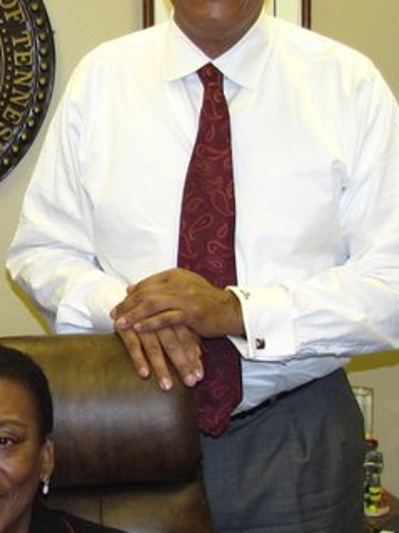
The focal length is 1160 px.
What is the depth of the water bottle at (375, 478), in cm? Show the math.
Opposite edges: (372, 438), (376, 518)
Actual size ≈ 18.3 cm
Size in the image = √((376 - 372)² + (518 - 438)²) = 80 px
Depth = focal length × actual size / size in the image = 1160 × 18.3 / 80 = 265.4 cm
